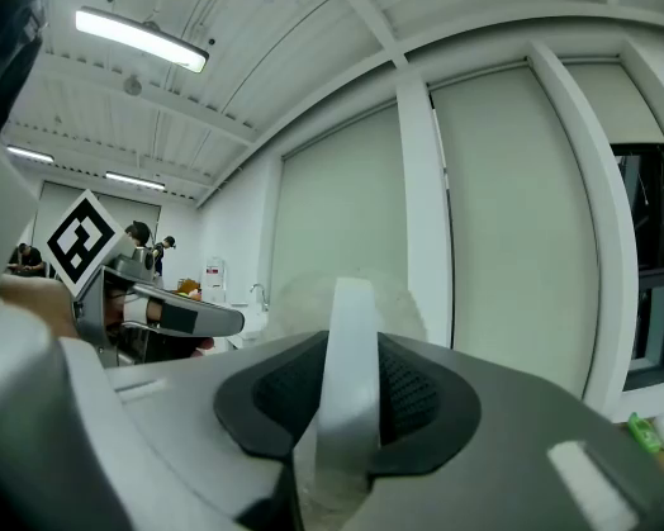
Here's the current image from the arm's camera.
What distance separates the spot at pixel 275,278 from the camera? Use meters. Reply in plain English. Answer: The distance from the camera to the spot at pixel 275,278 is 2.106 m.
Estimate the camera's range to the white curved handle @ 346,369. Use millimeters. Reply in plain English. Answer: The camera sees the white curved handle @ 346,369 at a depth of 81 mm.
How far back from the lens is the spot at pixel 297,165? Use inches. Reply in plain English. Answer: The depth of the spot at pixel 297,165 is 79.2 in.
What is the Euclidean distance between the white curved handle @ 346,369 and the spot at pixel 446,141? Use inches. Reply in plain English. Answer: A straight line from the white curved handle @ 346,369 to the spot at pixel 446,141 would be 56.1 in long.
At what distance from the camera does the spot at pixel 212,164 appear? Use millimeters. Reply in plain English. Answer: From the viewpoint of this photo, the spot at pixel 212,164 is 2954 mm away.
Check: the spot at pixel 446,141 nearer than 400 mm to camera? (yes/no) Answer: no
